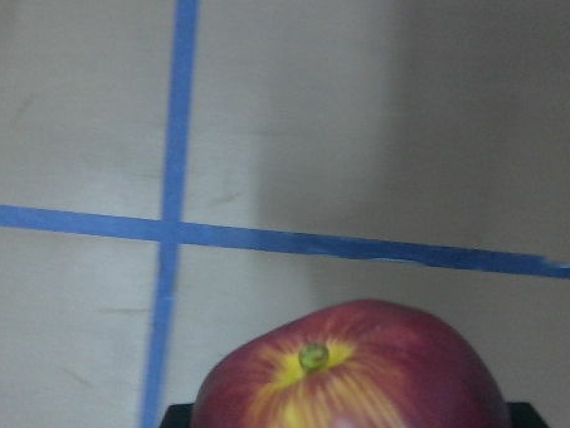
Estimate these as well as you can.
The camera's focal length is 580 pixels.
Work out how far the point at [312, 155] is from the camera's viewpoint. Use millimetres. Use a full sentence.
The z-distance from the camera to the point at [312, 155] is 263 millimetres.
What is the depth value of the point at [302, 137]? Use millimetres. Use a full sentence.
The distance from the camera to the point at [302, 137] comes out to 261 millimetres.
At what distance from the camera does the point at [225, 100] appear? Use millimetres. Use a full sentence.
The range from the camera to the point at [225, 100] is 259 millimetres.
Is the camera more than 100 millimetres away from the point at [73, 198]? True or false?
True
